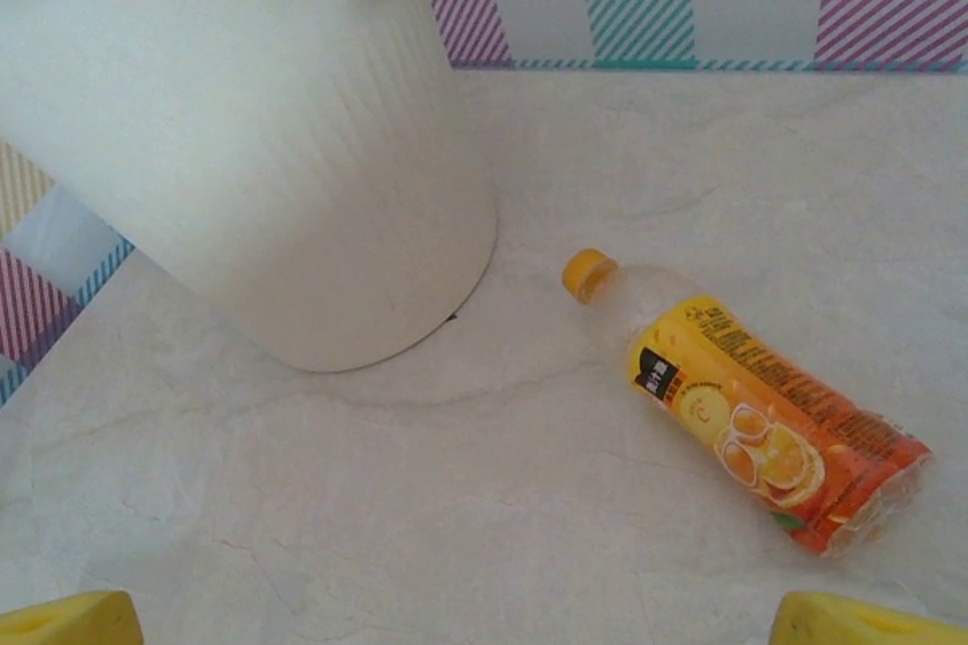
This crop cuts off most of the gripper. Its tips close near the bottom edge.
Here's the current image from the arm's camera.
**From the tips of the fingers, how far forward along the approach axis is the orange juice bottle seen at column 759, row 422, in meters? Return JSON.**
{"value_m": 0.173}

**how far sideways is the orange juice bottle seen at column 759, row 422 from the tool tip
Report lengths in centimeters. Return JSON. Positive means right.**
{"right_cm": 13.5}

